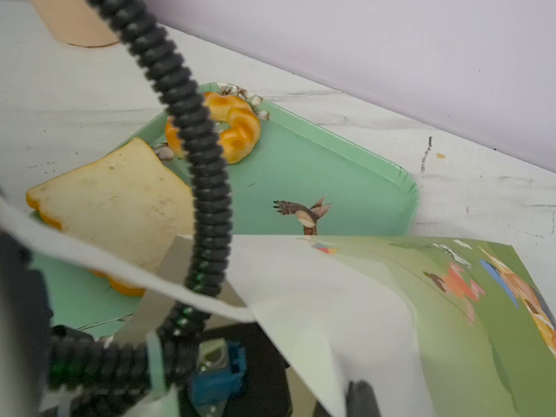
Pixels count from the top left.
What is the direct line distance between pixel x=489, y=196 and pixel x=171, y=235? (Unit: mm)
369 millimeters
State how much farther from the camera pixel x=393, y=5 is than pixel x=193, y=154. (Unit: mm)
365 millimeters
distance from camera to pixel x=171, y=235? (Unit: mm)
378 millimeters
